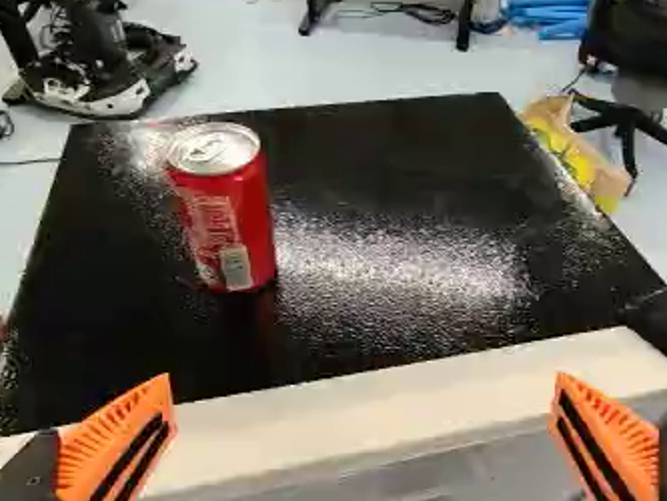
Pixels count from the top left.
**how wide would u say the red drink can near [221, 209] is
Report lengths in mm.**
It measures about 53 mm.

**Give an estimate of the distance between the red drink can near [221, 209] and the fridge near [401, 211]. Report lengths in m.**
It's about 0.173 m.

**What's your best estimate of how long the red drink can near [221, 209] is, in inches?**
Looks like 4.4 in.

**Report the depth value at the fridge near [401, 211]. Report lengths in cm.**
Roughly 40.8 cm.

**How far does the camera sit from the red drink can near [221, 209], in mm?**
Roughly 283 mm from the viewpoint.

